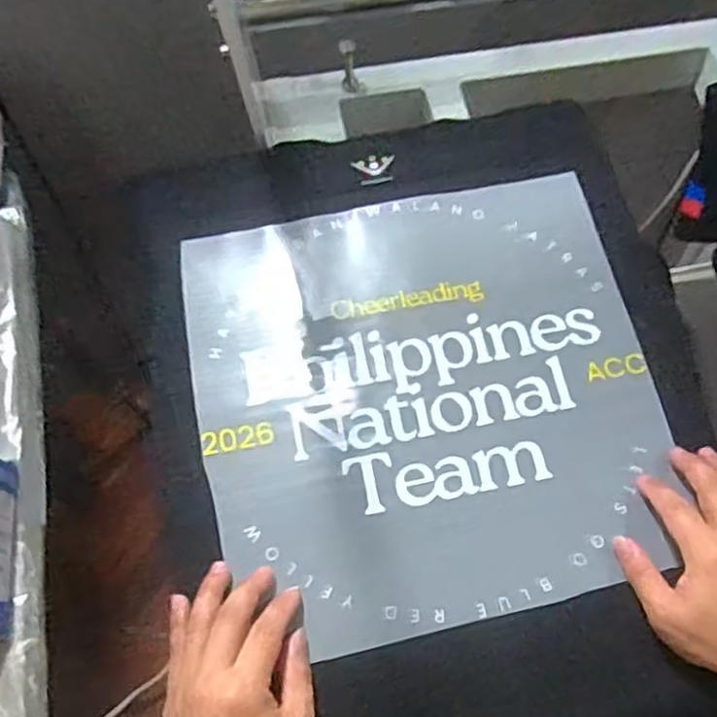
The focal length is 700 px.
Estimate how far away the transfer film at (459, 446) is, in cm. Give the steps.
Endpoints: (205, 471), (653, 374)
Actual size ≈ 35.2 cm
Size in pixels = √((653 - 205)² + (471 - 374)²) = 458 px
Depth = focal length · actual size / size in pixels = 700 · 35.2 / 458 = 53.8 cm
